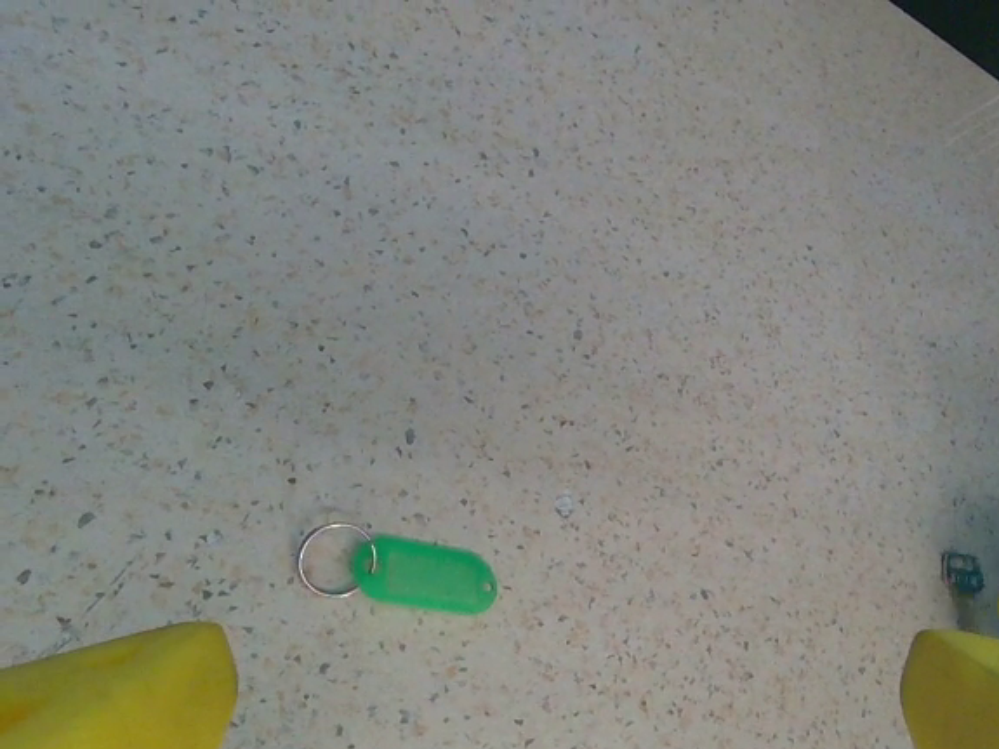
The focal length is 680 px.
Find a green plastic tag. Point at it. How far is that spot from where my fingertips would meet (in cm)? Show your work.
Where the fingertips would meet: pixel (565, 664), depth ≈ 9.3 cm
Green plastic tag: pixel (430, 579), depth ≈ 22.1 cm
Forward = object depth - fingertip depth = 22.1 - 9.3 = 12.8 cm
Right of the fingertips ≈ -4.2 cm
Down from the fingertips ≈ 1.9 cm
Total distance = √(forward² + right² + down²) = √(12.8² + (-4.2)² + 1.9²) = 13.6 cm
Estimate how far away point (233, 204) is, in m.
0.224
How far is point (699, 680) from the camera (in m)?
0.265
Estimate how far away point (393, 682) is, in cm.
21.0
